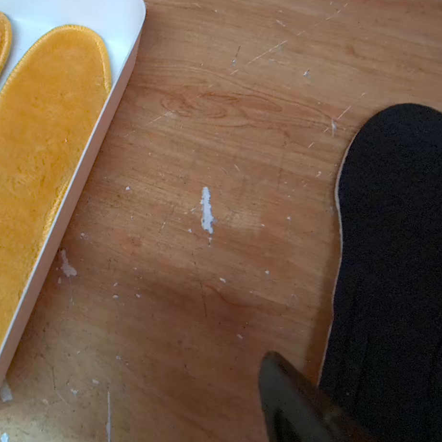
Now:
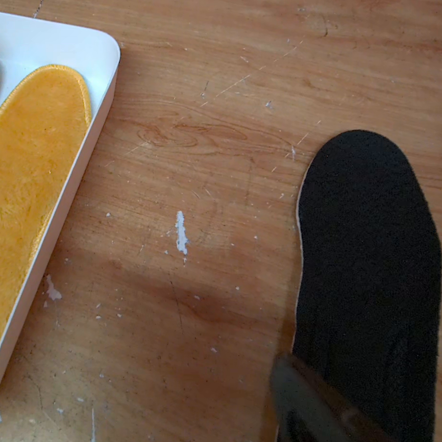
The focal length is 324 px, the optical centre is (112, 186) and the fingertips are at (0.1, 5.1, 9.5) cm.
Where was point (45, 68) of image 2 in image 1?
[62, 28]
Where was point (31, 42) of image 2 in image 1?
out of view
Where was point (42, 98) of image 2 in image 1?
[58, 61]
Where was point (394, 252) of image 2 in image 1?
out of view
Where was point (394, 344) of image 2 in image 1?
out of view
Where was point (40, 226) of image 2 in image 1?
[55, 198]
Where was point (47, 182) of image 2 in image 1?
[63, 152]
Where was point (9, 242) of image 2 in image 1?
[22, 214]
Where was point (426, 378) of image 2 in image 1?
out of view
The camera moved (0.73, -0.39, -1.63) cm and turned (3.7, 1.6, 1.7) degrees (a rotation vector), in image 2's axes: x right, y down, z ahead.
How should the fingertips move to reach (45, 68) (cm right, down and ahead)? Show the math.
Match in image 1: (62, 28)
Lens distortion: small, but non-square pixels can throw off triangulation
Depth ≈ 27.6 cm
Right of the camera ≈ -5.7 cm
Down from the camera ≈ -9.4 cm
From the fingertips = (right, down, depth) − fingertips = (-5.7, -9.4, 27.6) − (0.1, 5.1, 9.5) = (-5.8, -14.5, 18.1) cm
Between the fingers? no
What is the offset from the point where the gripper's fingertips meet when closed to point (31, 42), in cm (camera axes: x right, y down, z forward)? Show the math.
Match in image 1: out of view, so can't triangulate
Depth ≈ 27.1 cm
Right of the camera ≈ -6.7 cm
Down from the camera ≈ -11.3 cm
From the fingertips = (right, down, depth) − fingertips = (-6.7, -11.3, 27.1) − (0.1, 5.1, 9.5) = (-6.8, -16.4, 17.6) cm
Between the fingers? no
